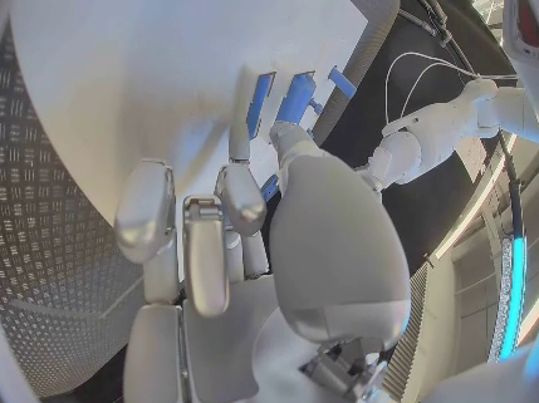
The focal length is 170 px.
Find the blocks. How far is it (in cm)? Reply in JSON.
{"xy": [297, 99], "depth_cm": 13.6}
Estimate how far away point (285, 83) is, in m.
0.130
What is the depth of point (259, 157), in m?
0.224
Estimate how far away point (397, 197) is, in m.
0.921
